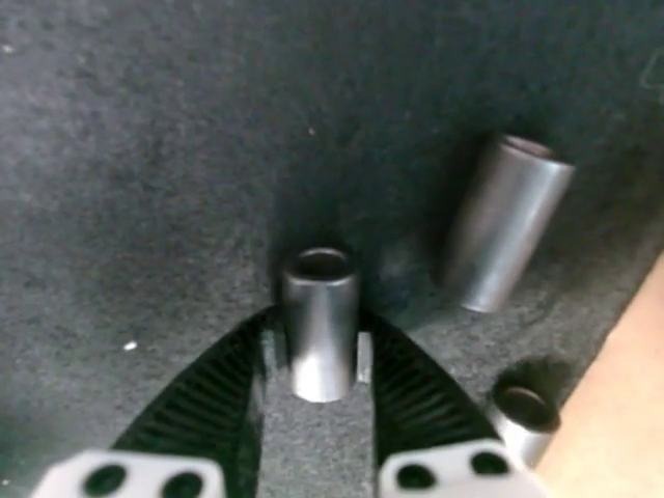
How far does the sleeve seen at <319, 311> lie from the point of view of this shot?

Its depth is about 0.112 m.

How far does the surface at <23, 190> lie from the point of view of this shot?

Its depth is about 0.120 m.

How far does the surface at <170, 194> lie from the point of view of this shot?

Its depth is about 0.123 m.

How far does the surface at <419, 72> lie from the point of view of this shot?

Its depth is about 0.112 m.

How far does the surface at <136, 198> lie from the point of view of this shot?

Its depth is about 0.123 m.

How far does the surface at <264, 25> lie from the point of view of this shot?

Its depth is about 0.106 m.

